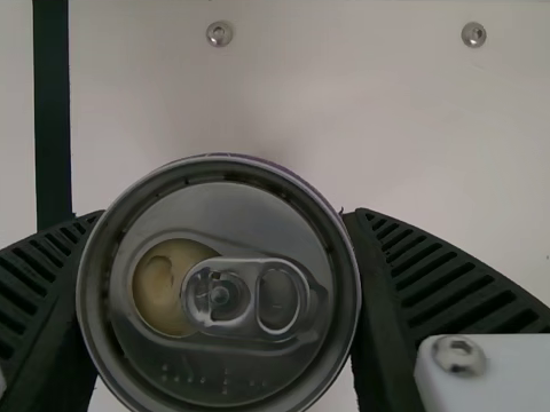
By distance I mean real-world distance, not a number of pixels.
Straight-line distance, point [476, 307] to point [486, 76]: 20.7 centimetres.
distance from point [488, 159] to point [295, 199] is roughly 19.6 centimetres
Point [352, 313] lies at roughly 8.7 centimetres from the camera.
